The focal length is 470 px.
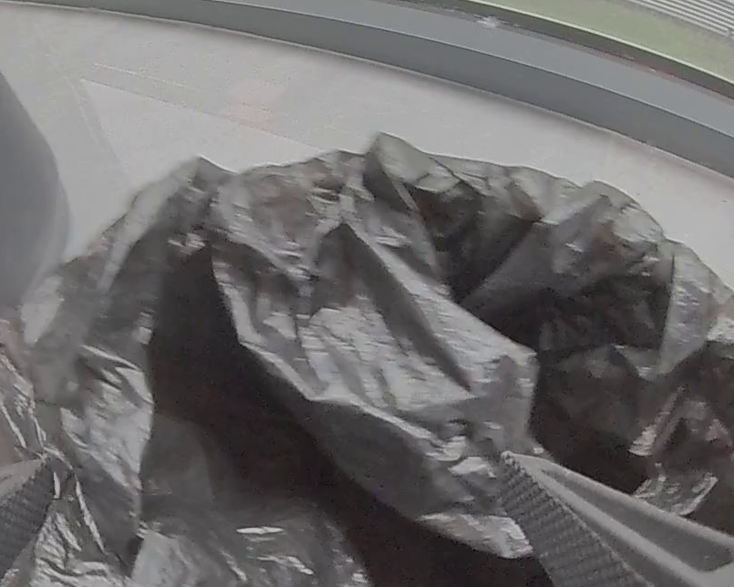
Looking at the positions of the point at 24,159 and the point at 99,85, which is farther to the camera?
the point at 99,85

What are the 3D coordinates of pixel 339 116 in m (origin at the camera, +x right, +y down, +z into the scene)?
(-0.024, -0.179, 0.465)

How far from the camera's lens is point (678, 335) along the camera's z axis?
0.106 metres

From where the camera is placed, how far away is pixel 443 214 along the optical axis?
0.399 feet

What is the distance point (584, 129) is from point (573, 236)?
0.415 m

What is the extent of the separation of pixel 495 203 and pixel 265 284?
0.061 metres

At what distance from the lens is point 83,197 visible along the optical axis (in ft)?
1.366

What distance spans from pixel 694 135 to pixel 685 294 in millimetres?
433

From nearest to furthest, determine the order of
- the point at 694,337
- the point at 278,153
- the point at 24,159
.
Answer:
the point at 694,337 < the point at 24,159 < the point at 278,153

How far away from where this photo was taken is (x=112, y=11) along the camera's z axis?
58.8 centimetres

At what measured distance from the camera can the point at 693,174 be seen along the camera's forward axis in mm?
435

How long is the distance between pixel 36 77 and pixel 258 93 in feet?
1.170

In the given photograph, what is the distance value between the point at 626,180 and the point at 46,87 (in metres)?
0.703

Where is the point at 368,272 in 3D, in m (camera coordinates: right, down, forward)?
(0.001, -0.005, 0.116)

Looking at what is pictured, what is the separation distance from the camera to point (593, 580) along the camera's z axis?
71 mm

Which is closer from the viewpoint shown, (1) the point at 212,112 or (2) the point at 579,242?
(2) the point at 579,242

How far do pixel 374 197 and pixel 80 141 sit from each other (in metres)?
0.487

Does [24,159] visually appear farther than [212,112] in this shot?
No

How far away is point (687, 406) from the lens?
4.33 inches

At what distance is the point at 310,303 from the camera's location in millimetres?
117

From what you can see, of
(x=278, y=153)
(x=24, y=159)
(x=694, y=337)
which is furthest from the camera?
(x=278, y=153)

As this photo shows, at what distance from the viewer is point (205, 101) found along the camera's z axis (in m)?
0.480

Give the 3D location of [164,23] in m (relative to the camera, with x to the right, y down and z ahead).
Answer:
(-0.277, -0.382, 0.565)
